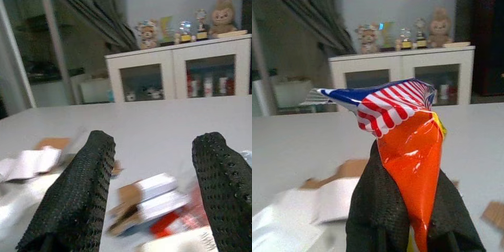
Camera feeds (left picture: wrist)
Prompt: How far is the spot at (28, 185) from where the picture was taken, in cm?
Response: 33.9 cm

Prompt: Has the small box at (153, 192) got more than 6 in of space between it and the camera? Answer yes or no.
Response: Yes

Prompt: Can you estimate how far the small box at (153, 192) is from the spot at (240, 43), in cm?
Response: 90.5 cm

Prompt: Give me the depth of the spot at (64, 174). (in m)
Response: 0.068 m

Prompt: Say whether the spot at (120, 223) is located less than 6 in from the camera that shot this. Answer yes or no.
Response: No

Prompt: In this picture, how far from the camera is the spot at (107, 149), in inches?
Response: 3.5 in

